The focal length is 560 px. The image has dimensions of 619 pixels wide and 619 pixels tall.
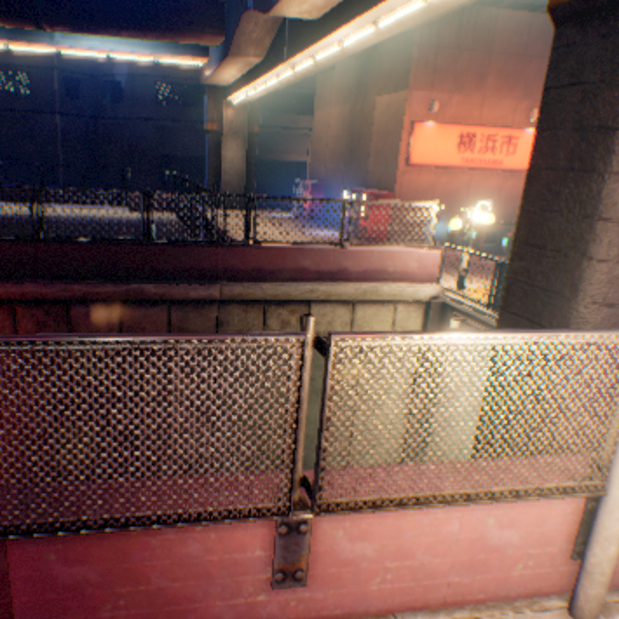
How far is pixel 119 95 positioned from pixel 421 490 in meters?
45.8

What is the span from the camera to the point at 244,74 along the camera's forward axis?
2662 cm

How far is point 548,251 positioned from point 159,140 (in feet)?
136

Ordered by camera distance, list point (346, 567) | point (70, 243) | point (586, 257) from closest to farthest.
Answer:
point (346, 567) < point (586, 257) < point (70, 243)

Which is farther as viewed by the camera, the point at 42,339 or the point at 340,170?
the point at 340,170

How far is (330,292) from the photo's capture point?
14.6 metres

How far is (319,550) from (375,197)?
20.7m

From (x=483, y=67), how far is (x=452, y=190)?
4.65 metres

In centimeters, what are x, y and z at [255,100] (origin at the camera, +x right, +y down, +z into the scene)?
(-323, -1146, 3159)

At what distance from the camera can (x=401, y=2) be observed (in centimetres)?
1212

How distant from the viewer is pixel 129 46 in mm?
26991

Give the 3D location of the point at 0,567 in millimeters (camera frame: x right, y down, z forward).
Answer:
(-1882, 1570, 3096)

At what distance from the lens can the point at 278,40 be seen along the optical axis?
2068 cm

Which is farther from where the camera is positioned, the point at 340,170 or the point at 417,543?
the point at 340,170

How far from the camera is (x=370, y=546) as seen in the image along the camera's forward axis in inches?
152

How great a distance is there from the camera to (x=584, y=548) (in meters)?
4.19

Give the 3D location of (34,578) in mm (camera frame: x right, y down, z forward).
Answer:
(-1715, 1667, 3176)

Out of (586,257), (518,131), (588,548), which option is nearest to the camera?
(588,548)

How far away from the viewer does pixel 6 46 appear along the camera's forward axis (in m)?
26.1

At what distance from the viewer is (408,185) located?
2344cm

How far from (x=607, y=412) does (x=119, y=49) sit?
28779 mm

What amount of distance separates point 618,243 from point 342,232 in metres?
9.35

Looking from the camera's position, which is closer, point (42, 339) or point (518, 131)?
point (42, 339)
